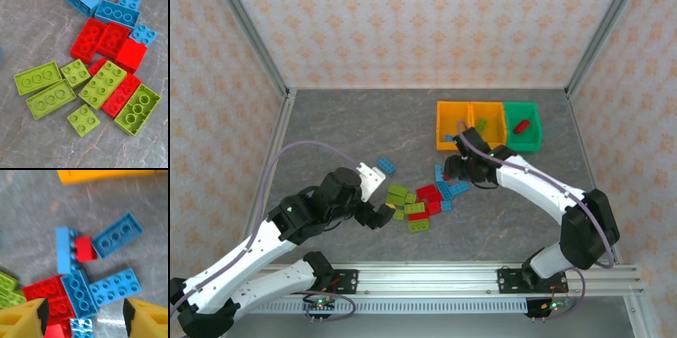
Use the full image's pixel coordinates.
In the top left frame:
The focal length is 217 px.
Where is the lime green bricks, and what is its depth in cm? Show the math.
Position in the image: (102, 83)
Endpoints: (87, 103), (118, 66)
Apparent size = sqrt((118 - 87)**2 + (103 - 66)**2) = 48 px
Real size ~ 6.4 cm
Depth = focal length * real size / apparent size = 217 * 6.4 / 48 = 28.9 cm
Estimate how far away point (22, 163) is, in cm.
28.5
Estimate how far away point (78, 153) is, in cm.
28.6
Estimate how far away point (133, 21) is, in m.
0.333
